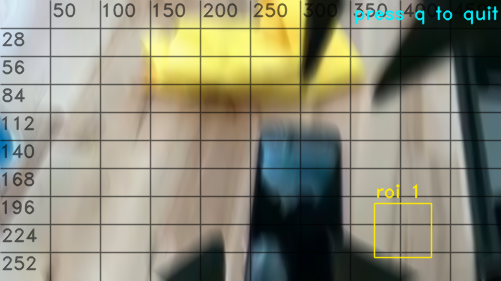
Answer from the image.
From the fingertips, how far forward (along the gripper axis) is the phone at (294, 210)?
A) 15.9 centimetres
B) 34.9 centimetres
A) 15.9 centimetres
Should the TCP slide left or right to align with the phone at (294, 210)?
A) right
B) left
A) right
